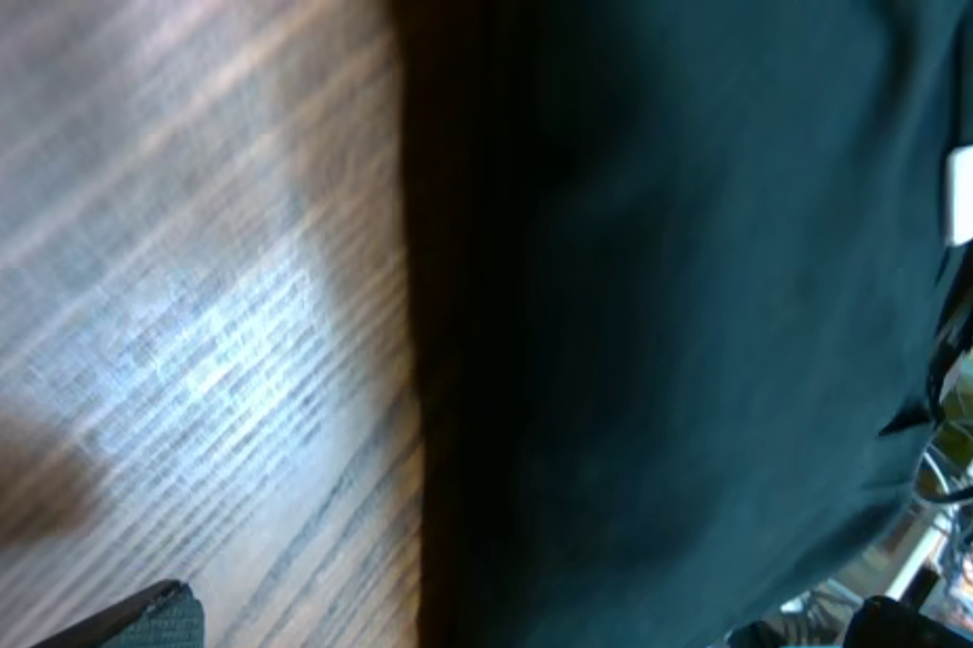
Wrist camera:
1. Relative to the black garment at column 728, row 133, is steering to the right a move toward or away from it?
toward
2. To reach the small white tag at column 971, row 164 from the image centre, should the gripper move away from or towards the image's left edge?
away from
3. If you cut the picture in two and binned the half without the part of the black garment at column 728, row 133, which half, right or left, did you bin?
left
